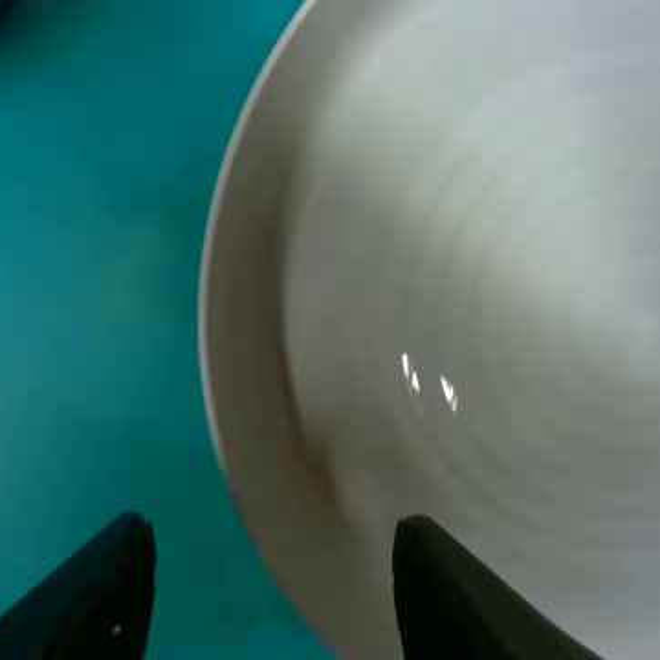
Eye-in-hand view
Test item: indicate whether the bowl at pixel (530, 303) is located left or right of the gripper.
right
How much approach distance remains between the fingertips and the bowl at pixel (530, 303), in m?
0.049 m
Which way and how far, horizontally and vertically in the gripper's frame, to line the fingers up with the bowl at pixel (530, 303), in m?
right: 0.057 m; up: 0.022 m
